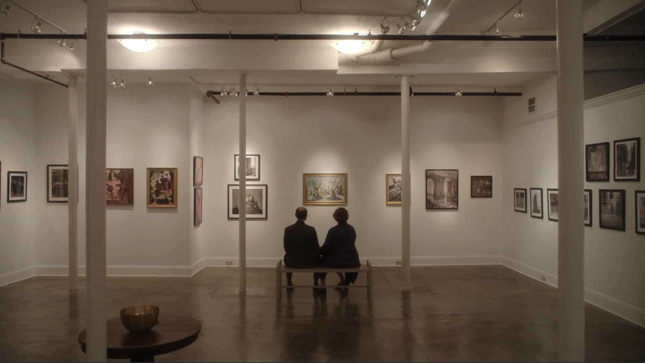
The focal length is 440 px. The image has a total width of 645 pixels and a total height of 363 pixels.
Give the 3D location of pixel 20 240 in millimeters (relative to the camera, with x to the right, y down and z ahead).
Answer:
(-7410, 1447, 10805)

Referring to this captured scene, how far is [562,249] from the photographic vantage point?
14.8 feet

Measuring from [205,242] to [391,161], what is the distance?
5.80 metres

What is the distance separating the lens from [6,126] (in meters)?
10.4

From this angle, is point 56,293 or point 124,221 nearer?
point 56,293

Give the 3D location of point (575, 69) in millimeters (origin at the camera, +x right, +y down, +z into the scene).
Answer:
(2551, -1128, 4430)

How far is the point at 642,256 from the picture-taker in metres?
7.16

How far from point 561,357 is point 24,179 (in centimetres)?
1195

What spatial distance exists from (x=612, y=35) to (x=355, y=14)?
5.23m

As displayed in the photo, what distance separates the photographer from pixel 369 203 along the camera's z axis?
41.4 ft

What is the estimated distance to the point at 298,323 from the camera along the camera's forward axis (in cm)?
725

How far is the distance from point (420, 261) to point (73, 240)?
28.9 feet

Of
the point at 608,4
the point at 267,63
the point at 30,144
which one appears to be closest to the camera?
the point at 608,4

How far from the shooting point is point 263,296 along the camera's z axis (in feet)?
29.6

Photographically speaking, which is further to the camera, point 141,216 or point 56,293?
point 141,216

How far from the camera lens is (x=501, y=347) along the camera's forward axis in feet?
20.2

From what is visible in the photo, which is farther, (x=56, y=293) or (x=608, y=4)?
(x=56, y=293)

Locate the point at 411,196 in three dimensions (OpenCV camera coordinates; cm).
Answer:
(247, 42, 1230)

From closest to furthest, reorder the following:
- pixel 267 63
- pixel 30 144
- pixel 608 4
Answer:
pixel 608 4
pixel 267 63
pixel 30 144

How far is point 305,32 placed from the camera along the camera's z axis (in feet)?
28.7

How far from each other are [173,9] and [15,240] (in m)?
7.24

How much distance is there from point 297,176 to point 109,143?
5.00 meters

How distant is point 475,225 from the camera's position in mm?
12680
